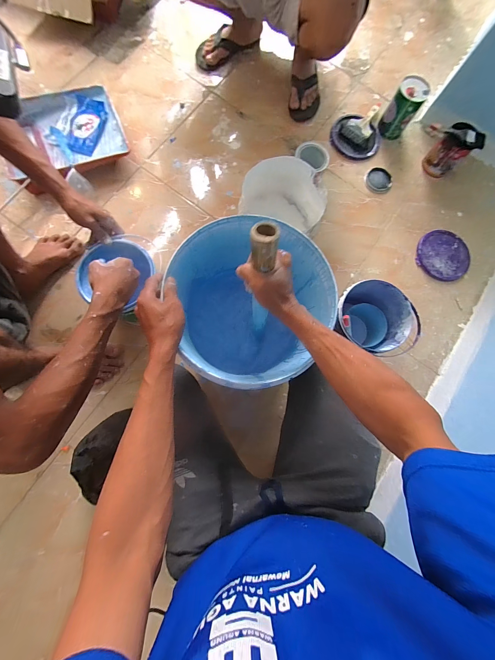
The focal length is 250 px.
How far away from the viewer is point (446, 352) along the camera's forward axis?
81.5 cm

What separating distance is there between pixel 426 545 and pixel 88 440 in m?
0.655

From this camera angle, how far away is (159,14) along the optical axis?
95.2 centimetres

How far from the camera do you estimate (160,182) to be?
84.6 centimetres

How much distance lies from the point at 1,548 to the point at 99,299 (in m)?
0.764

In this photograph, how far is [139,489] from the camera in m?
0.287

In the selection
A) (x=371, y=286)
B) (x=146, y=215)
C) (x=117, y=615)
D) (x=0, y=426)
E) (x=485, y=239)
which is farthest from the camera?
(x=485, y=239)

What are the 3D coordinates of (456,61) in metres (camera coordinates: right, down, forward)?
(0.825, -1.060, 0.993)

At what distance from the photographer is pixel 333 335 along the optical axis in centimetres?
36.8

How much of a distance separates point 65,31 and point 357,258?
1.286 m

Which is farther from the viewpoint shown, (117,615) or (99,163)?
(99,163)

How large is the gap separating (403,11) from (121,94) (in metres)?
1.186

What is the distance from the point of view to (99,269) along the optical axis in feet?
1.538

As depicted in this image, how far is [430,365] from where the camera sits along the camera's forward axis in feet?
2.644

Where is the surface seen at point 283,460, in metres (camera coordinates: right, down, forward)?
(0.073, 0.266, 0.513)

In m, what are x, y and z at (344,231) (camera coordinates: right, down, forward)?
(0.337, -0.344, 0.876)

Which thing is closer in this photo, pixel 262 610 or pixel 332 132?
pixel 262 610

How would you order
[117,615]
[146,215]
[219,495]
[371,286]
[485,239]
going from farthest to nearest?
[485,239] > [146,215] > [371,286] > [219,495] > [117,615]

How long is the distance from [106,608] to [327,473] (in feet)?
1.175

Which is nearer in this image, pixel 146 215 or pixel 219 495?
pixel 219 495

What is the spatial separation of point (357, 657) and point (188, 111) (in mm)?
1273

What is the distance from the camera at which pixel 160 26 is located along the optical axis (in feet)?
3.130

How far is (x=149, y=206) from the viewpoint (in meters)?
0.820
